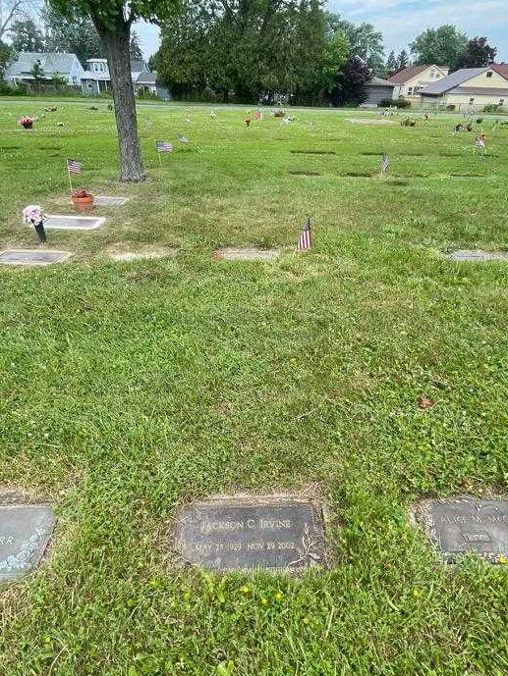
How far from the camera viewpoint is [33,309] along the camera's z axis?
12.6 feet

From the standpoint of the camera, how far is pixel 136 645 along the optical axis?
161cm

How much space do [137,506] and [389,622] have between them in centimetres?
118

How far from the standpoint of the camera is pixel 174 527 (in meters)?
2.03

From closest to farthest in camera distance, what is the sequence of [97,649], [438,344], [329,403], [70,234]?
[97,649], [329,403], [438,344], [70,234]

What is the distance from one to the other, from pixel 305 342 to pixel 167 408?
1227 mm

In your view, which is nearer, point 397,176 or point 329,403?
point 329,403

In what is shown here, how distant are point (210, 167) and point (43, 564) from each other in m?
9.81

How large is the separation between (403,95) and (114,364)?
73.4 metres

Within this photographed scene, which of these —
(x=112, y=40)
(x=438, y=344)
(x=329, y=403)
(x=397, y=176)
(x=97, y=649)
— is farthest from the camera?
(x=397, y=176)

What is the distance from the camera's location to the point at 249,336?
3497mm

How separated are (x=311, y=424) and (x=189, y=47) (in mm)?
44636

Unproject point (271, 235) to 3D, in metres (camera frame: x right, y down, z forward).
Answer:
(0.23, -1.36, 5.77)

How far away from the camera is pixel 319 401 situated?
2794mm

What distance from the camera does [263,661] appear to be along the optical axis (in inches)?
62.1

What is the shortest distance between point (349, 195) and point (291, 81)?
37.2 m

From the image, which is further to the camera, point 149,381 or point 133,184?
point 133,184

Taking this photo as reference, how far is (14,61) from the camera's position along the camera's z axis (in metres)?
54.7

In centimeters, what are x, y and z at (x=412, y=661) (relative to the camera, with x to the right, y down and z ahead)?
(55, 113, 158)

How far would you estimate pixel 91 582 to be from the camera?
1.80m

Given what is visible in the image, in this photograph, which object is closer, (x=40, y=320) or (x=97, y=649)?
(x=97, y=649)

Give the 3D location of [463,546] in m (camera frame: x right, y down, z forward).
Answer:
(0.92, 0.92, 1.97)

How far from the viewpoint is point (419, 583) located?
1.81 meters
